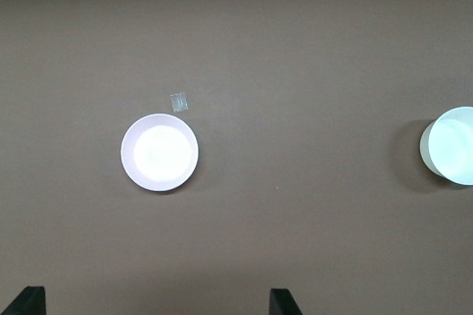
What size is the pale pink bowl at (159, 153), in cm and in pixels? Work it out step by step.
True span ≈ 12.6 cm
Opposite edges: (159, 113), (159, 191)
Span in the image = 191 − 113 = 78 px
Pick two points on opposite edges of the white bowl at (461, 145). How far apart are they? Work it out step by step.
True span ≈ 11.9 cm
Opposite edges: (456, 108), (456, 184)
Span in the image = 184 − 108 = 76 px
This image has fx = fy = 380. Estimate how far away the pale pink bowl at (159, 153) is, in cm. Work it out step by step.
Depth = focal length × true span ÷ span in the image = 380 × 12.6 ÷ 78 = 61.4 cm
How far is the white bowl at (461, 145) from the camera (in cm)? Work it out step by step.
Depth = focal length × true span ÷ span in the image = 380 × 11.9 ÷ 76 = 59.5 cm
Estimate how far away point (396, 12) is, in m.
0.625
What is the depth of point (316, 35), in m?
0.628
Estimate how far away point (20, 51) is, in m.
0.647
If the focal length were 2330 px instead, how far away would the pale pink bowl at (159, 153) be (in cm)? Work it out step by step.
Depth = focal length × true span ÷ span in the image = 2330 × 12.6 ÷ 78 = 376.4 cm
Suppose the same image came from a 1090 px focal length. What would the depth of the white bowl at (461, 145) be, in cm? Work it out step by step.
Depth = focal length × true span ÷ span in the image = 1090 × 11.9 ÷ 76 = 170.7 cm
